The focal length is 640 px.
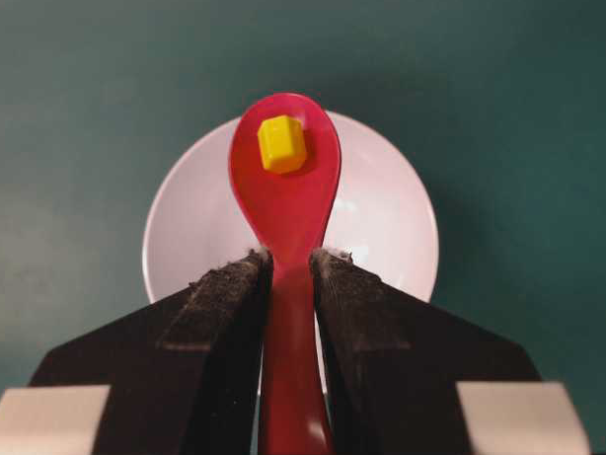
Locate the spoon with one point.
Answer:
(285, 201)

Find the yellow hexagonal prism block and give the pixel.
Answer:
(283,145)

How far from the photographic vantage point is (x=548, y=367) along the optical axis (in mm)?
371

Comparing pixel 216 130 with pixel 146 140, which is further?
pixel 146 140

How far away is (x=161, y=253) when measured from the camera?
0.340 meters

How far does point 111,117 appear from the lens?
0.439m

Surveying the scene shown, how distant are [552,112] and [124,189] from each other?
0.926 ft

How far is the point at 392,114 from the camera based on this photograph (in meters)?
0.422

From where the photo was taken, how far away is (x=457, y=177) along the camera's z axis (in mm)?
407

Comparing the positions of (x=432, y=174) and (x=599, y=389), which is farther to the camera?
(x=432, y=174)

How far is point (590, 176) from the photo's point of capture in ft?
1.316

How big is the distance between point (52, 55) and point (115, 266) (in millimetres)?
165

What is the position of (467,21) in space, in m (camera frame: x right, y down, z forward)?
(0.111, -0.140, 0.437)

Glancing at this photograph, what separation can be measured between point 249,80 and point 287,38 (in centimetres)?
4.0

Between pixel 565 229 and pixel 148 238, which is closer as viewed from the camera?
pixel 148 238

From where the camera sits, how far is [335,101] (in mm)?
428

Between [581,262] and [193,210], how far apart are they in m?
0.233

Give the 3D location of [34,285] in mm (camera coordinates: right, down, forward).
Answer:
(-172, 37, 410)

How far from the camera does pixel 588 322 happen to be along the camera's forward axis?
1.233 feet
